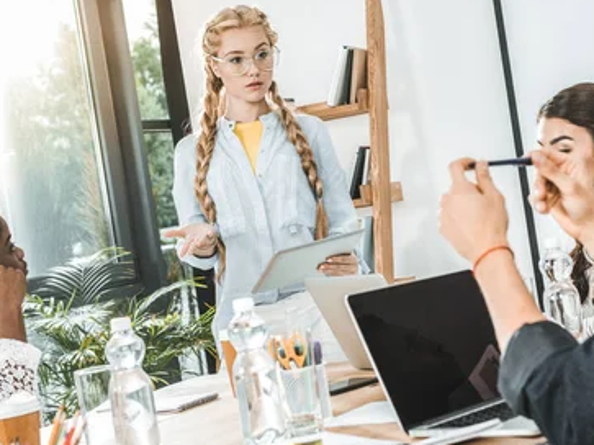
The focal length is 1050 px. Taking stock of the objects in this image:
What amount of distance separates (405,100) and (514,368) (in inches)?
128

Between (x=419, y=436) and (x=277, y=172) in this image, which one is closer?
(x=419, y=436)

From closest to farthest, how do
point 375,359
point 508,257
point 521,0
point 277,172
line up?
point 508,257 → point 375,359 → point 277,172 → point 521,0

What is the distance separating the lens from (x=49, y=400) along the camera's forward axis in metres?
4.15

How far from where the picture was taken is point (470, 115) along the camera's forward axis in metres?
4.25

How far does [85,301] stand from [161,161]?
0.81m

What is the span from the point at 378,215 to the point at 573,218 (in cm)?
259

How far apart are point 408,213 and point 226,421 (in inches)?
103

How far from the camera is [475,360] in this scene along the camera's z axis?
172 centimetres

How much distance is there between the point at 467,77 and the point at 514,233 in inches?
25.9

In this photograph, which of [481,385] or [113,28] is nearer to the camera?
[481,385]

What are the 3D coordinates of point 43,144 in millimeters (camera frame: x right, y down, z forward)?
(-1077, -330, 4447)

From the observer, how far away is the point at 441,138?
4316 millimetres

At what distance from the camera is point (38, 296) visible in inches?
166

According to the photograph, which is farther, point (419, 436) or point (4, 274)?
point (4, 274)

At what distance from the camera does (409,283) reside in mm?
1753

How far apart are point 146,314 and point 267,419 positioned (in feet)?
9.98

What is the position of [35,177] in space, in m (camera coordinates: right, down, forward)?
(-1.09, -0.19, 4.38)

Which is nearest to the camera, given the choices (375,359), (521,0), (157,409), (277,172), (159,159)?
(375,359)

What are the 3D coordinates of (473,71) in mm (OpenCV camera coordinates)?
(715, -613, 4231)

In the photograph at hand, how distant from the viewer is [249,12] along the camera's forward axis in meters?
3.08

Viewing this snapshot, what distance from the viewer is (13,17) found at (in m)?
4.43

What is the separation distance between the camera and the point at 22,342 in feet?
7.51
